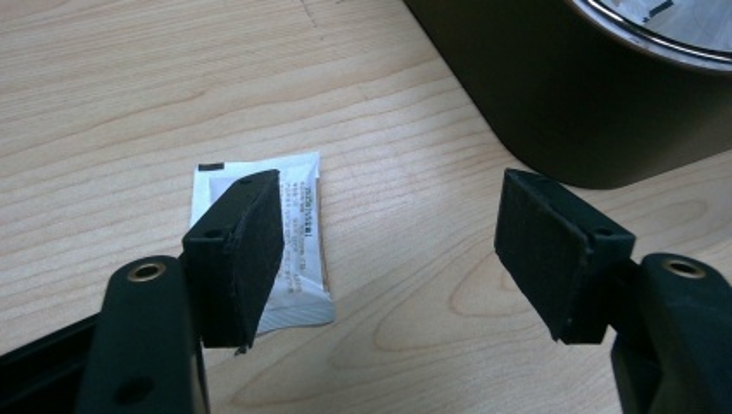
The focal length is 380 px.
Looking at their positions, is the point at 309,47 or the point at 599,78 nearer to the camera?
the point at 599,78

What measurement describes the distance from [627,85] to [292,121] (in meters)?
0.12

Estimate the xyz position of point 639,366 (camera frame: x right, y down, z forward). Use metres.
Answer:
(0.048, 0.028, 0.065)

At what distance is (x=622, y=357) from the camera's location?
6.8cm

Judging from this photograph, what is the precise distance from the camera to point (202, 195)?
14.3 cm

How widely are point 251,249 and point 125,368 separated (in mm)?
35

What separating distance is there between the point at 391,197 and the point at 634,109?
0.285 ft

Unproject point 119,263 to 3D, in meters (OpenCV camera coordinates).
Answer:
(-0.086, 0.020, 0.130)

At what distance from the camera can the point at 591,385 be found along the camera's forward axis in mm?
122

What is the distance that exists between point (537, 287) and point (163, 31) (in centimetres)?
20.6

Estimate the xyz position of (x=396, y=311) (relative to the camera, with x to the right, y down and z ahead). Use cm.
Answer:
(1.0, 3.6, 12.9)

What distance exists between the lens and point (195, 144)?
0.16 m

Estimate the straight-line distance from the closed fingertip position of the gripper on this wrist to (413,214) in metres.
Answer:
0.04

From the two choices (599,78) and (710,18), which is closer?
(599,78)

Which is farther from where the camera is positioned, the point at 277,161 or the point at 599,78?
the point at 277,161

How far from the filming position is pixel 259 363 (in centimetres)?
11.8

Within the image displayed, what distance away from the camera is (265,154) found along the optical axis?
157 millimetres

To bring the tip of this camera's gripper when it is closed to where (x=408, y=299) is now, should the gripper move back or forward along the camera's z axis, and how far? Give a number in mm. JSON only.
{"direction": "forward", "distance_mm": 20}

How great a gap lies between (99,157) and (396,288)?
0.13 metres

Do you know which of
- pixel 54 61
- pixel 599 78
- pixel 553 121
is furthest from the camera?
pixel 54 61

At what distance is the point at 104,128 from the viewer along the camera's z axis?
0.16 metres

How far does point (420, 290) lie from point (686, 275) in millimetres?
79

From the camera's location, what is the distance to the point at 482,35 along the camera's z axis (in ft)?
0.52

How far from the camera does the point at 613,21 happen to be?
0.11 m

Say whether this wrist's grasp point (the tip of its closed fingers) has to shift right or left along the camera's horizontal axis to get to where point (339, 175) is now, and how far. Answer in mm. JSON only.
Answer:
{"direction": "left", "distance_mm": 21}

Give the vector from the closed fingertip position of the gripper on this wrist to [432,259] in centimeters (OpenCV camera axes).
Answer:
(1.5, 1.7, 2.8)

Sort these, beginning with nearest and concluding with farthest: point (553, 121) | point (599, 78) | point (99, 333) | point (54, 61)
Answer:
point (99, 333) < point (599, 78) < point (553, 121) < point (54, 61)
